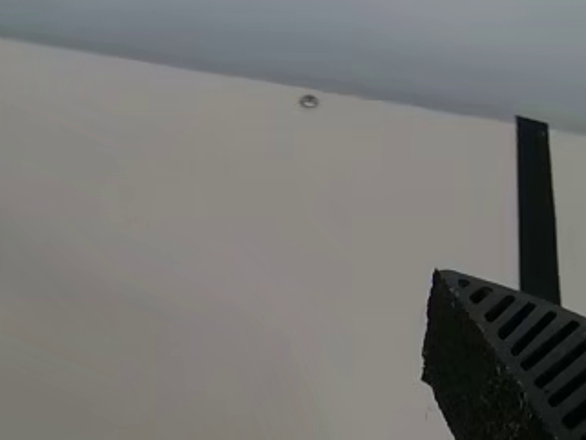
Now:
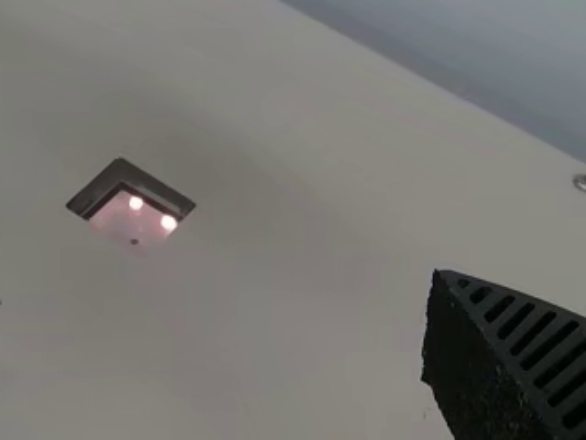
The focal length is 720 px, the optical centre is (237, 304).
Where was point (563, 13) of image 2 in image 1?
out of view
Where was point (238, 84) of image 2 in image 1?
out of view
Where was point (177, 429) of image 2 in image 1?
[8, 405]
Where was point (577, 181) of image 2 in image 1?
[305, 103]
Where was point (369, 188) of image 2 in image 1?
[128, 159]
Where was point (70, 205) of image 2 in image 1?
out of view
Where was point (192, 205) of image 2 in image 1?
out of view
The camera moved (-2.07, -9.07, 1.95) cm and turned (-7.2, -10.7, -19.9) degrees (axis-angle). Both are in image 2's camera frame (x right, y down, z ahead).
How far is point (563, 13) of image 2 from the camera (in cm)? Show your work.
Same point in image 1: out of view, so can't triangulate
Depth ≈ 48.0 cm
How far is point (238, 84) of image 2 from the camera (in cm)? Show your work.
Same point in image 1: out of view, so can't triangulate
Depth ≈ 49.9 cm
